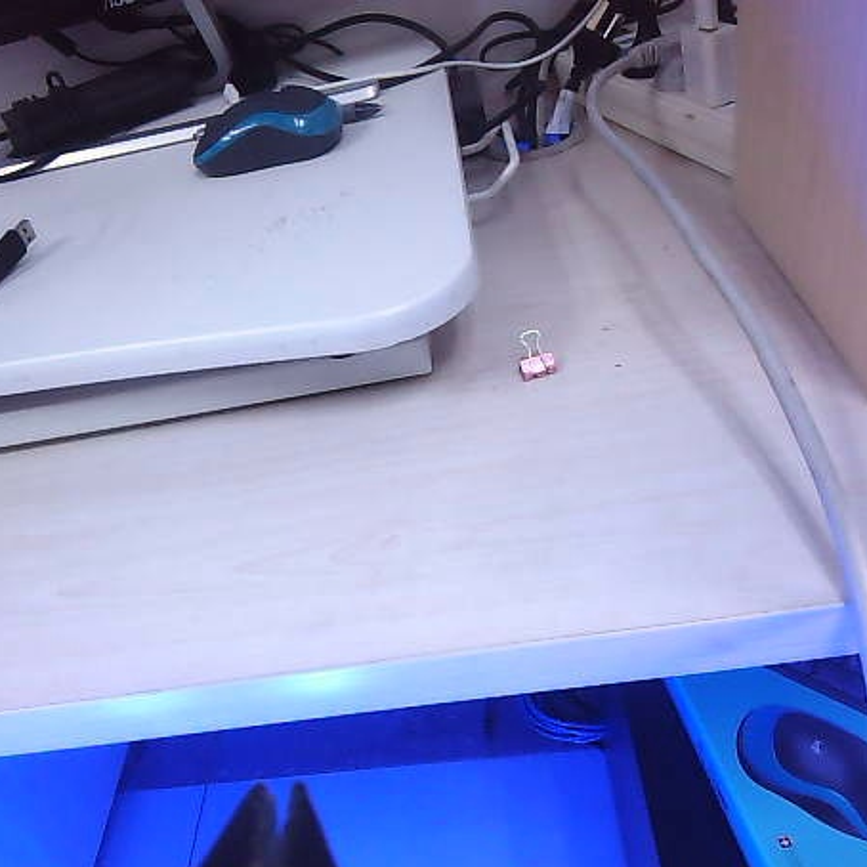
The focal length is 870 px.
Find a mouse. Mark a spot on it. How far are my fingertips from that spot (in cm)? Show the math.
Where the fingertips would meet: pixel (284, 793), depth ≈ 9.6 cm
Mouse: pixel (285, 125), depth ≈ 52.8 cm
Ahead = object depth - fingertip depth = 52.8 - 9.6 = 43.2 cm
Right of the fingertips ≈ -4.0 cm
Down from the fingertips ≈ -23.8 cm
Distance = sqrt(ahead^2 + right^2 + down^2) = sqrt(43.2^2 + (-4.0)^2 + (-23.8)^2) = 49.5 cm
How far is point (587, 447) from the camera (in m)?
0.350
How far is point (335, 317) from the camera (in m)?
0.371
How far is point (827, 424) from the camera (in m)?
0.330
